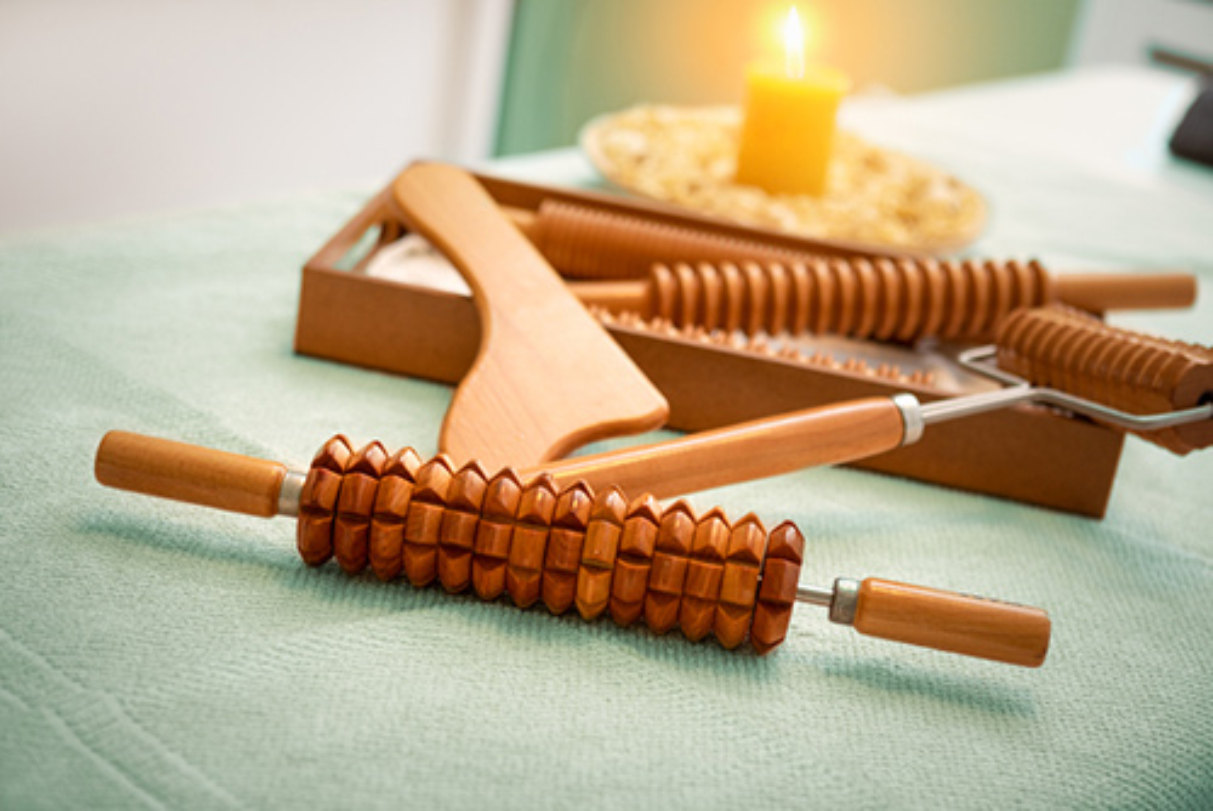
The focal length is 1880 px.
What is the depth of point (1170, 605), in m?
0.871
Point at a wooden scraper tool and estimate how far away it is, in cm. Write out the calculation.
Location: (522, 338)
Edge pixels: (425, 163), (581, 445)
Span in the image = √((581 - 425)² + (445 - 163)²) = 322 px
True span ≈ 15.2 cm
Distance = focal length × true span / span in the image = 1880 × 15.2 / 322 = 88.7 cm
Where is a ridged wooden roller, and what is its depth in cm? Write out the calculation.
Location: (869, 297)
Edge pixels: (583, 297), (1194, 292)
Span in the image = √((1194 - 583)² + (297 - 292)²) = 611 px
True span ≈ 34.0 cm
Distance = focal length × true span / span in the image = 1880 × 34.0 / 611 = 104.6 cm
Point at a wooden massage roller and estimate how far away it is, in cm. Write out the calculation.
Location: (561, 549)
Edge pixels: (103, 455), (1049, 637)
Span in the image = √((1049 - 103)² + (637 - 455)²) = 963 px
True span ≈ 38.0 cm
Distance = focal length × true span / span in the image = 1880 × 38.0 / 963 = 74.2 cm
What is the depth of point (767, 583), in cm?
73.8
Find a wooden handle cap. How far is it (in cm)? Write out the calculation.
Location: (952, 622)
Edge pixels: (857, 603), (1046, 642)
Span in the image = √((1046 - 857)² + (642 - 603)²) = 193 px
True span ≈ 7.5 cm
Distance = focal length × true span / span in the image = 1880 × 7.5 / 193 = 73.1 cm
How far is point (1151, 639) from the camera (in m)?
0.835
